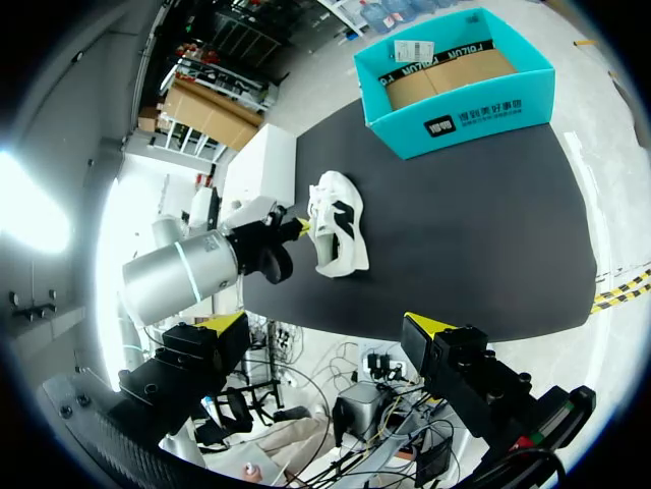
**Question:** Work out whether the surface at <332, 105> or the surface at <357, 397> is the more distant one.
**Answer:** the surface at <332, 105>

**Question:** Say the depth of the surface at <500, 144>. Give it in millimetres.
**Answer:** 301 mm

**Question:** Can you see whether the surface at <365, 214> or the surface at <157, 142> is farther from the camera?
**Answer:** the surface at <157, 142>

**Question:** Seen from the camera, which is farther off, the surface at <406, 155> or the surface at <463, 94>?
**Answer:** the surface at <406, 155>

